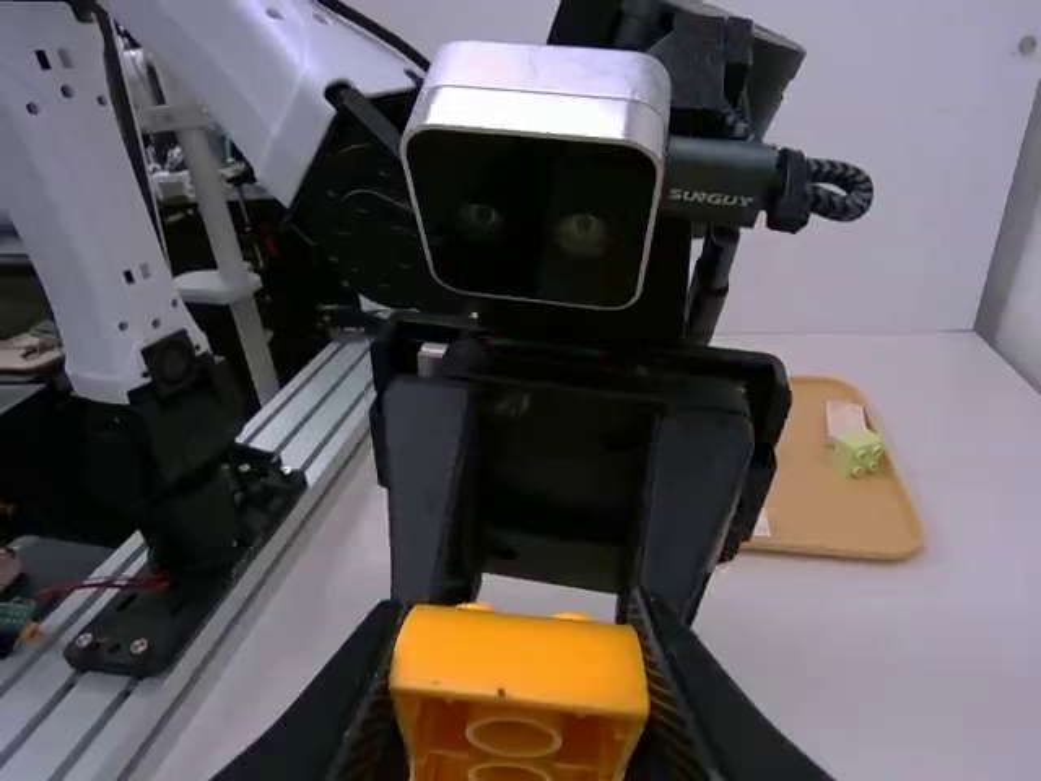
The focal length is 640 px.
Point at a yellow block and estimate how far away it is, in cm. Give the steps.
Position in the image: (505, 698)
Endpoints: (392, 693), (646, 693)
Apparent size = 646 − 392 = 254 px
Actual size ≈ 3.0 cm
Distance from the camera = focal length × actual size ÷ apparent size = 640 × 3.0 ÷ 254 = 7.6 cm
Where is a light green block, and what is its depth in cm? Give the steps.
Position in the image: (858, 451)
Endpoints: (852, 431), (863, 474)
Apparent size = √((863 − 852)² + (474 − 431)²) = 44 px
Actual size ≈ 3.7 cm
Distance from the camera = focal length × actual size ÷ apparent size = 640 × 3.7 ÷ 44 = 53.8 cm
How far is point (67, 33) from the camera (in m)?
0.300
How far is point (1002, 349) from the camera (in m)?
0.740
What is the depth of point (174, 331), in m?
0.372
